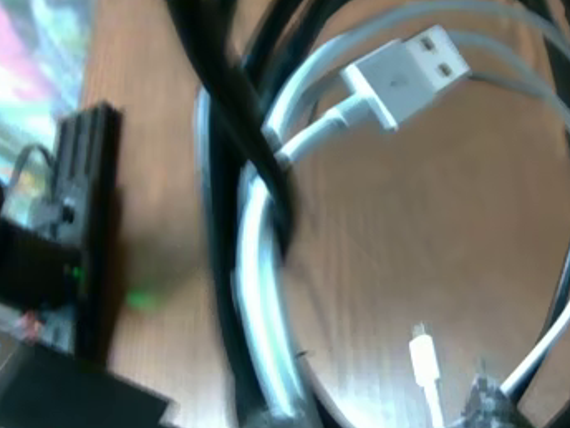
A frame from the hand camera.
Input: Along the viewing direction, how far away is the point at [148, 292] in inches? Answer in JSON.
Output: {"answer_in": 18.3}
Input: Let me know the depth of the point at [93, 115]. Report lengths in inches. Answer in JSON.
Output: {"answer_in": 23.3}
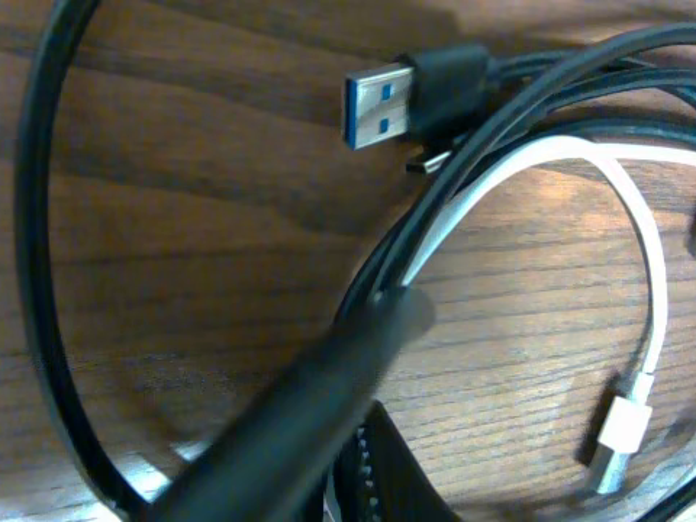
Input: Along the viewing direction, how far away is the point at [58, 415] in inches? Answer in JSON.
Output: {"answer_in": 3.1}
Input: Let me know the depth of the point at [557, 367]. Report lengths in inches. Answer in JSON.
Output: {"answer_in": 4.8}
